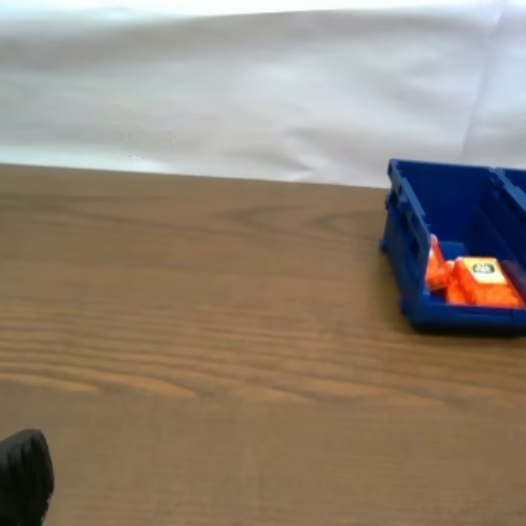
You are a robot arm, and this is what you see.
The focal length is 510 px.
The forward distance from the fingertips along the gripper's pointing direction to the orange candies at column 473, row 279 is 28.9 cm.
In this image, the tray at column 480, row 318 sits on the gripper's right.
The tray at column 480, row 318 lies ahead of the gripper tips, along the gripper axis, by 25.6 cm.
In this image, the orange candies at column 473, row 279 sit on the gripper's right.
